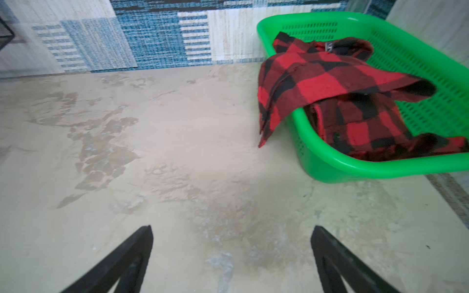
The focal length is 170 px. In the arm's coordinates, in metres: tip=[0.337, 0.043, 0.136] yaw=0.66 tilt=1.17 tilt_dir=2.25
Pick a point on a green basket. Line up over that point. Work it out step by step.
Green basket: pixel (380, 172)
Where the gripper would land: (234, 265)
Gap right in the picture ≈ 0.132 m
Gap up in the picture ≈ 0.053 m
Picture right, in the arm's axes = (cos(yaw), sin(yaw)) = (cos(0.66), sin(0.66)) = (0.790, 0.613)
Picture up, in the arm's axes = (-sin(yaw), cos(yaw)) = (-0.613, 0.790)
Move = gap right · picture right + gap up · picture up = 0.132 · (0.790, 0.613) + 0.053 · (-0.613, 0.790) = (0.072, 0.123) m
Target = tip + move = (0.337, 0.043) + (0.072, 0.123) = (0.409, 0.166) m
Distance to move = √(0.072² + 0.123²) = 0.143 m
Already lined up (within 0.02 m)? 0.143 ≥ 0.02, so no
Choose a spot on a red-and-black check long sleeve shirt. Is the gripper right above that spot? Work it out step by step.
Red-and-black check long sleeve shirt: pixel (330, 88)
Where the gripper would land: (234, 265)
Gap right in the picture ≈ 0.108 m
Gap up in the picture ≈ 0.134 m
Picture right, in the arm's axes = (cos(yaw), sin(yaw)) = (cos(0.66), sin(0.66)) = (0.790, 0.613)
Picture up, in the arm's axes = (-sin(yaw), cos(yaw)) = (-0.613, 0.790)
Move = gap right · picture right + gap up · picture up = 0.108 · (0.790, 0.613) + 0.134 · (-0.613, 0.790) = (0.003, 0.172) m
Target = tip + move = (0.337, 0.043) + (0.003, 0.172) = (0.340, 0.215) m
Distance to move = √(0.003² + 0.172²) = 0.172 m
Lined up (within 0.02 m)? 0.172 ≥ 0.02, so no
